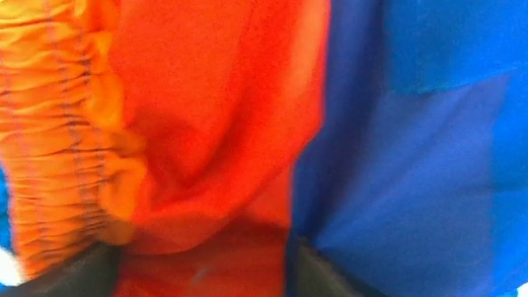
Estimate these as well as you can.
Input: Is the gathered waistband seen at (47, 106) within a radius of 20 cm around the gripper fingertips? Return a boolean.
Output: true
